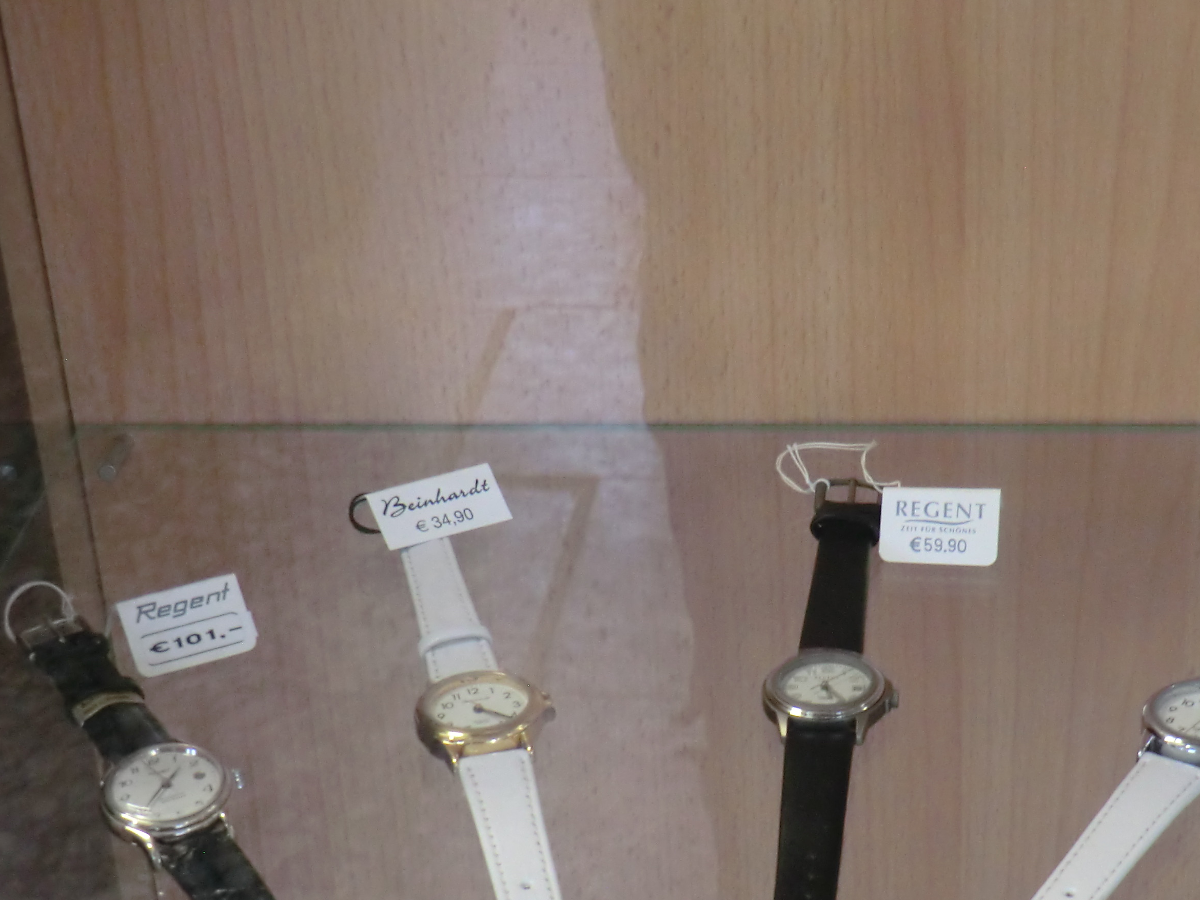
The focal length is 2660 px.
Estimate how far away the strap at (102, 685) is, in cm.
58.0
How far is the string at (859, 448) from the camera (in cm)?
62.9
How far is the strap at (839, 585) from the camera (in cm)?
58.2
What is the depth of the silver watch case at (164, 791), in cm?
54.3
